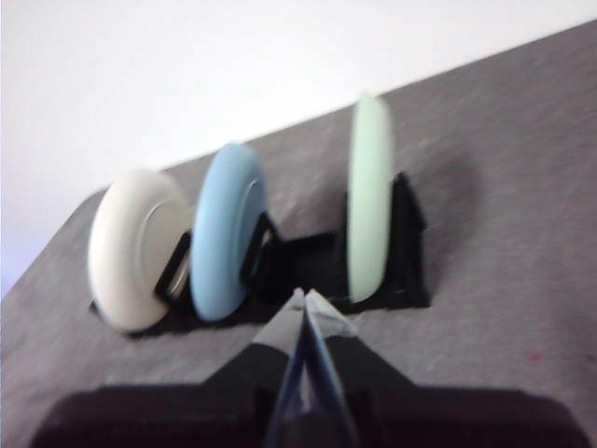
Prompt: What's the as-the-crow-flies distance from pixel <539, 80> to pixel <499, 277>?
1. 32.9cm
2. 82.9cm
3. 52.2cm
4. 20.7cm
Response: 1. 32.9cm

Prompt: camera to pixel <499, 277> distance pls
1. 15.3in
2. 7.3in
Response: 1. 15.3in

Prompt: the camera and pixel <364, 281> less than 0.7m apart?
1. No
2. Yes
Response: 2. Yes

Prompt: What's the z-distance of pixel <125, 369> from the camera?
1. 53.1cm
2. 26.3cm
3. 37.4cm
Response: 1. 53.1cm

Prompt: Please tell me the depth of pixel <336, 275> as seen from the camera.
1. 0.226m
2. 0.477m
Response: 2. 0.477m

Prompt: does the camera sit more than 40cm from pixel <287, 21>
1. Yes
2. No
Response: 1. Yes

